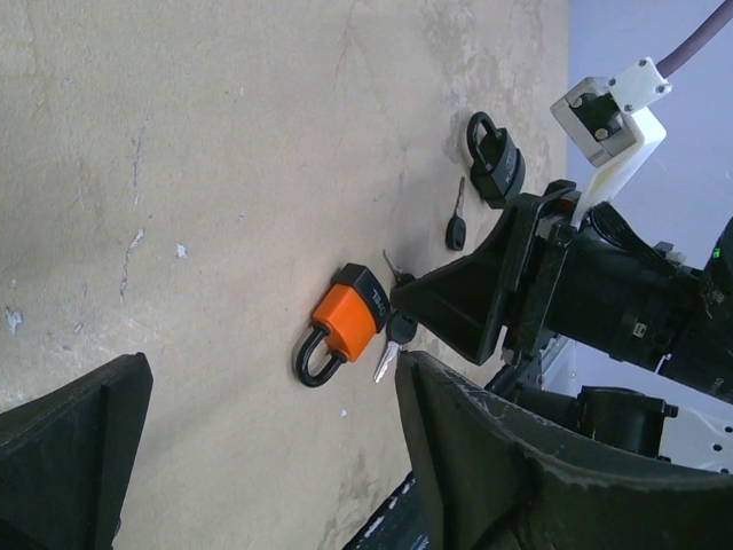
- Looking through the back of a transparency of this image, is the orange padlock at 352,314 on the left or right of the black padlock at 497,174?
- Right.
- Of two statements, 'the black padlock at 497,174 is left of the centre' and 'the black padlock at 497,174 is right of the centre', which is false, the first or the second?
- The first.
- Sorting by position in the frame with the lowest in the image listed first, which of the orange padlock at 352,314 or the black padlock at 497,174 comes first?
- The orange padlock.
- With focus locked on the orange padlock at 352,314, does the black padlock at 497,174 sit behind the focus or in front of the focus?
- Behind the focus.
